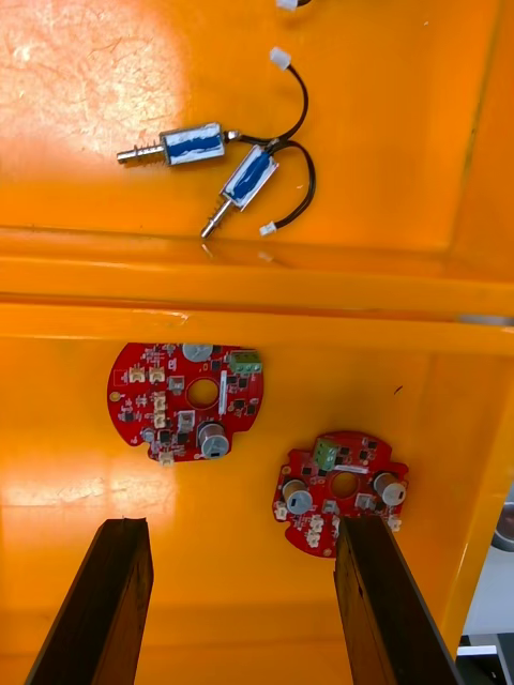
So how far away from us is the spot at pixel x=255, y=283 in this picture? Tell me briefly.
About 0.176 m from the camera.
So how far away from us is the spot at pixel x=78, y=155 in this picture? Tell me briefly.
About 0.212 m from the camera.
So how far away from us is the spot at pixel x=465, y=566 in this picture? Tell me briefly.
About 0.236 m from the camera.
So how far away from us is the spot at pixel x=123, y=306 in this picture? Tell me briefly.
About 0.174 m from the camera.
So how far away from us is the spot at pixel x=465, y=162 in this picture? Tell me briefly.
About 0.231 m from the camera.
